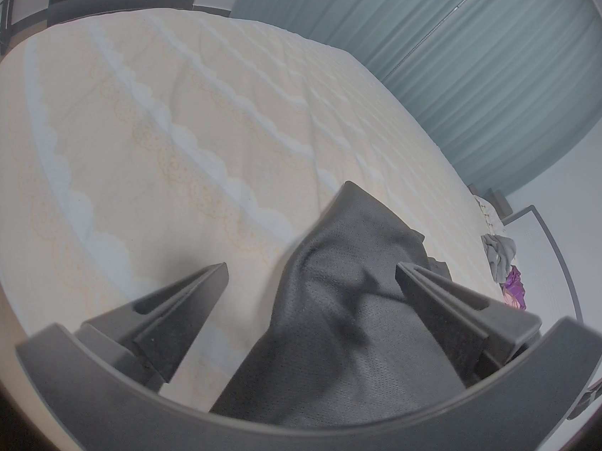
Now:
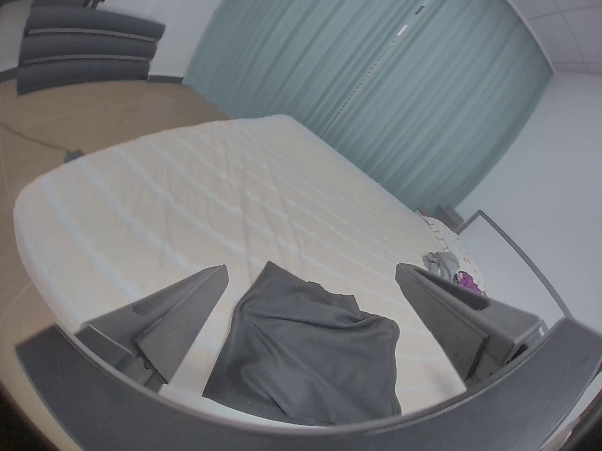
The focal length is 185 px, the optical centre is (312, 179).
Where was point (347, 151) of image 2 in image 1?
[406, 106]
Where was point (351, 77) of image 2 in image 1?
[422, 23]
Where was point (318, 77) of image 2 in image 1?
[383, 17]
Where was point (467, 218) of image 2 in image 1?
[517, 210]
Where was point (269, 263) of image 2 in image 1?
[350, 184]
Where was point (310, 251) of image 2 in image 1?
[395, 188]
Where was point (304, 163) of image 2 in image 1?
[371, 94]
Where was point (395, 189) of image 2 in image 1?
[450, 159]
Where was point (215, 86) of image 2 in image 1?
[265, 21]
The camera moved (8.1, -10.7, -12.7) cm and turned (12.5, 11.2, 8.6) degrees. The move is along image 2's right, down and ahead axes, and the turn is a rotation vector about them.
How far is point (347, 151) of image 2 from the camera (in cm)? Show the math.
In image 1: (406, 106)
Lens distortion: too large to triangulate
Depth by eye ≈ 172.0 cm
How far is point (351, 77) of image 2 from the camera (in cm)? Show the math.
In image 1: (422, 23)
Lens distortion: too large to triangulate
Depth by eye ≈ 146.7 cm
